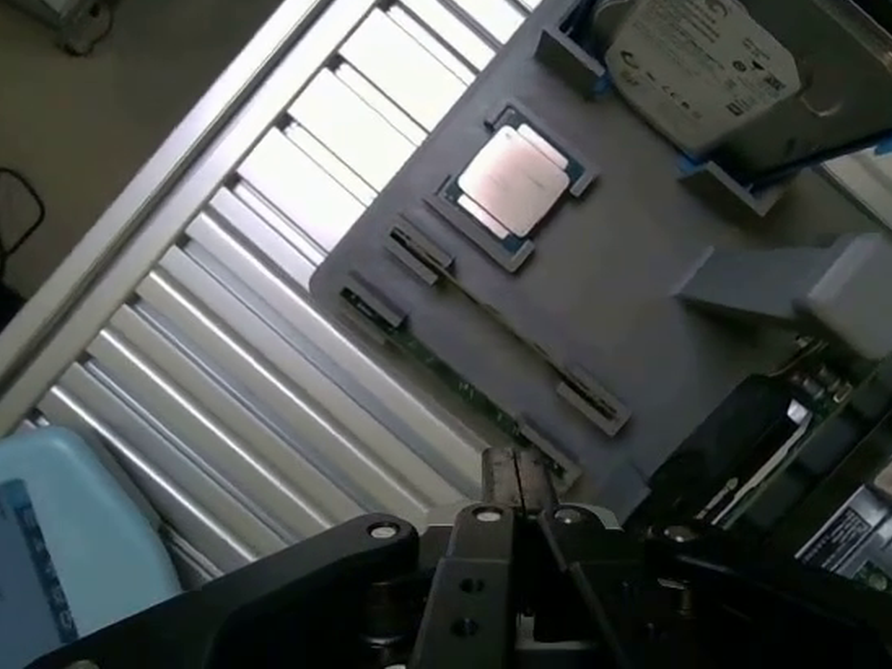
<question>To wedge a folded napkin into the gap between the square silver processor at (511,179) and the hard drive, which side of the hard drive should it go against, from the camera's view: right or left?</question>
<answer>Left</answer>
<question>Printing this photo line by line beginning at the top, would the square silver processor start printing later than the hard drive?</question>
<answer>Yes</answer>
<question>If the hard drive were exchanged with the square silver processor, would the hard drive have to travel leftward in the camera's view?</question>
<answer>Yes</answer>
